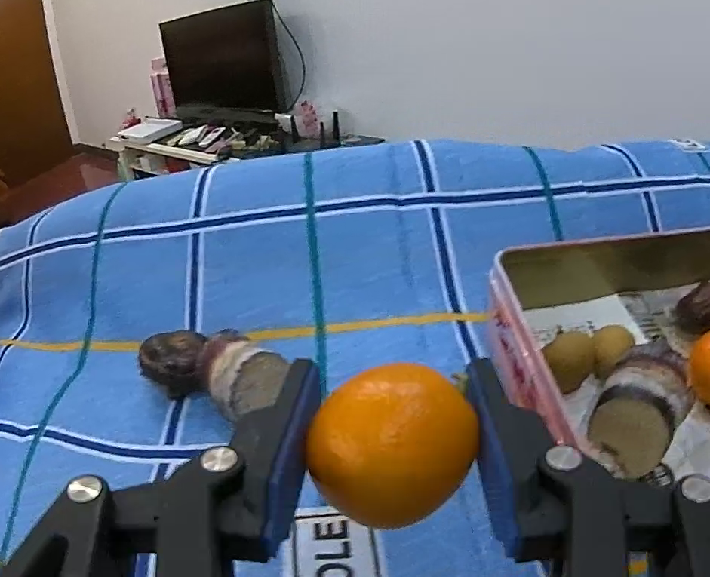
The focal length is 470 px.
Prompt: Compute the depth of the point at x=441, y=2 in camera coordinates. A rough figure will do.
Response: 46 inches

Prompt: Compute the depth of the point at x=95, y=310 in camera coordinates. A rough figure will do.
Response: 11 inches

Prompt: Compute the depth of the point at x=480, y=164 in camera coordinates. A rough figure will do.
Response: 12 inches

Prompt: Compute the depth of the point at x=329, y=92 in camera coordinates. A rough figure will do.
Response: 63 inches

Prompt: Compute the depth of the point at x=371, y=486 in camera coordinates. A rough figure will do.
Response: 3 inches

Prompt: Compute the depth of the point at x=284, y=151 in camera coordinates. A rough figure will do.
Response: 57 inches

